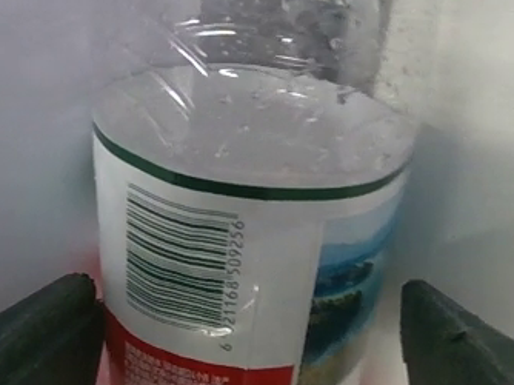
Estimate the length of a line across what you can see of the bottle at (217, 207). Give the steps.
True span ≈ 5.4 cm
Opposite edges: (99, 207), (396, 207)
Span in pixels = 396 − 99 = 297 px
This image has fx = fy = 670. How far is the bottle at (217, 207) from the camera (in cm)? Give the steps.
Distance from the camera = focal length × true span ÷ span in pixels = 670 × 5.4 ÷ 297 = 12.2 cm
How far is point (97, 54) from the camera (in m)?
0.137
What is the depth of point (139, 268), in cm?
11.5
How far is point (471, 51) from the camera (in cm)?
13.2
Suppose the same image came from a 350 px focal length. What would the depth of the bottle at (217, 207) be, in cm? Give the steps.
Distance from the camera = focal length × true span ÷ span in pixels = 350 × 5.4 ÷ 297 = 6.4 cm
